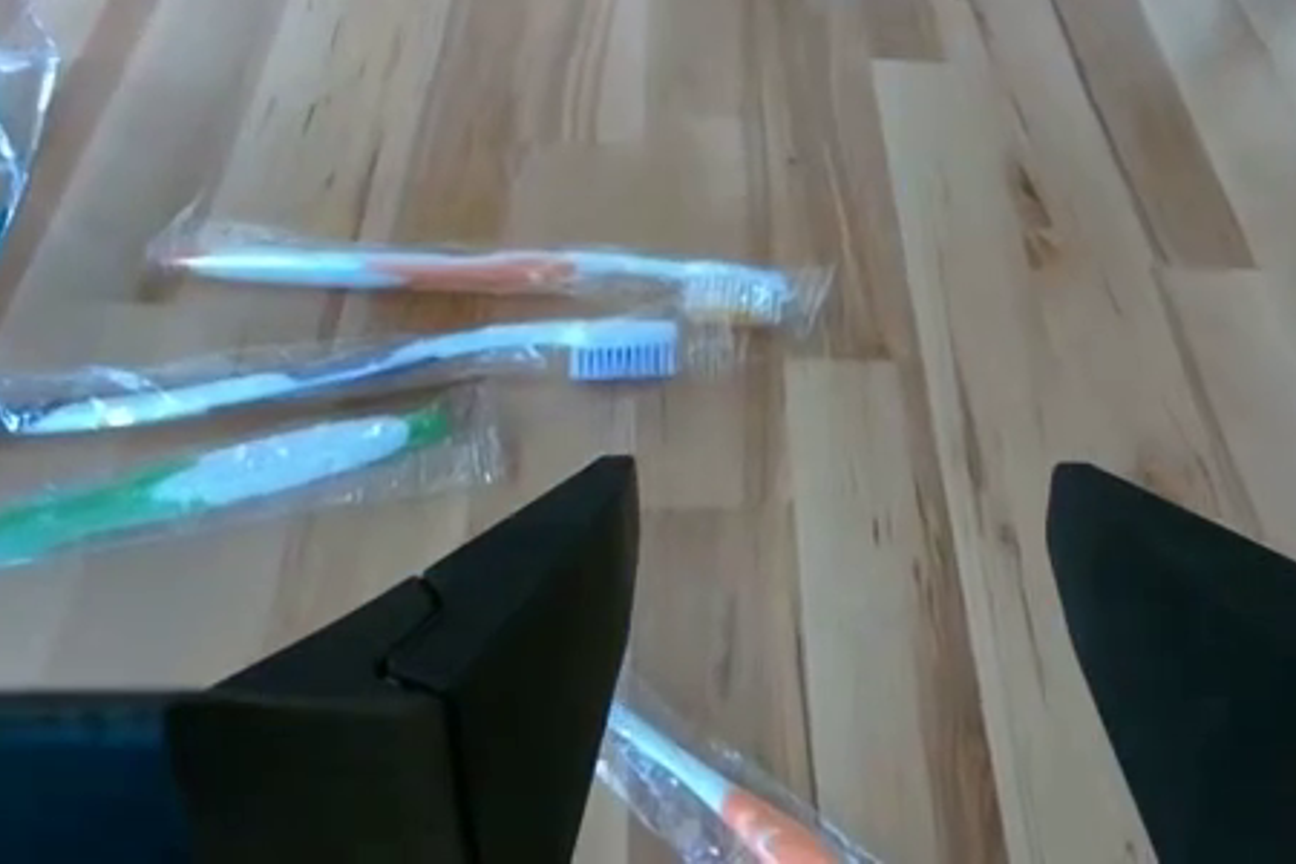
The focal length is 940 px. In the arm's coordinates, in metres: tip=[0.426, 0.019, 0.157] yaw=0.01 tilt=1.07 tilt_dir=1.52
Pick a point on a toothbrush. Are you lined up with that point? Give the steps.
Toothbrush: at (617, 349)
Spot straight below the gripper: (762, 827)
Error right in the picture ≈ -0.045 m
Error up in the picture ≈ 0.122 m
Picture right, in the arm's axes = (cos(yaw), sin(yaw)) = (cos(0.01), sin(0.01)) = (1.000, 0.010)
Picture up, in the arm's axes = (-sin(yaw), cos(yaw)) = (-0.010, 1.000)
Move = error right × picture right + error up × picture up = -0.045 × (1.000, 0.010) + 0.122 × (-0.010, 1.000) = (-0.046, 0.122) m
New position = tip + move = (0.426, 0.019) + (-0.046, 0.122) = (0.380, 0.141) m
Length of the move = √((-0.046)² + 0.122²) = 0.130 m
Lined up (within 0.02 m)? 0.130 ≥ 0.02, so no
